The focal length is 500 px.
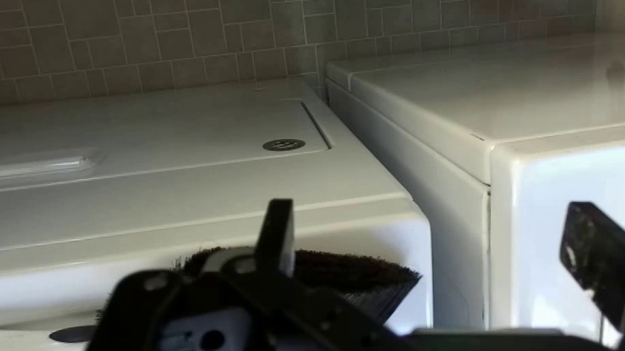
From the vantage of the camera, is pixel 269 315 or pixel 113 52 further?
pixel 113 52

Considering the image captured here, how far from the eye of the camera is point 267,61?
123.7 centimetres

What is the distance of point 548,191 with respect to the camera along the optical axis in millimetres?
370

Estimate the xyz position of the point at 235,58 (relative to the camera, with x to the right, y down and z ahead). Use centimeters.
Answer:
(-18.7, -28.7, 122.7)

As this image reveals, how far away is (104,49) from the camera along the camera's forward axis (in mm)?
1190

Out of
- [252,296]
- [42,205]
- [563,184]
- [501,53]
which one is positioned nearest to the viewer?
[252,296]

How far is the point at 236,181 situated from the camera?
1.568 feet

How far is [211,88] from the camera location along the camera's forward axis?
1186 mm

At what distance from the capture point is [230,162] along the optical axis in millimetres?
543

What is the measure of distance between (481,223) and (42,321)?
0.334 metres

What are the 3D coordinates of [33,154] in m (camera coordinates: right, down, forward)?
(-0.360, -0.027, 0.662)

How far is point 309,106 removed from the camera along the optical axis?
2.734 ft

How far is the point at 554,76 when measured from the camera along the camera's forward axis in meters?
0.663

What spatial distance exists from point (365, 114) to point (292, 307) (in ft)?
2.316

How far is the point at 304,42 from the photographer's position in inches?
48.62

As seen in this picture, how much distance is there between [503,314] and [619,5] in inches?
45.68

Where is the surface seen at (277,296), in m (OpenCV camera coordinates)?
(-0.007, 0.025, 0.103)

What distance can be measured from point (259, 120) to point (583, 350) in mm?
683

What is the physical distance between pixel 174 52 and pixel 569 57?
0.859 metres

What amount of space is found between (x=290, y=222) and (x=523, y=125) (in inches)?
13.95

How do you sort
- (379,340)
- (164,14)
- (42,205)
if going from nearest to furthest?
(379,340)
(42,205)
(164,14)

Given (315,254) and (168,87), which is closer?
(315,254)

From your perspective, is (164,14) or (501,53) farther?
(164,14)
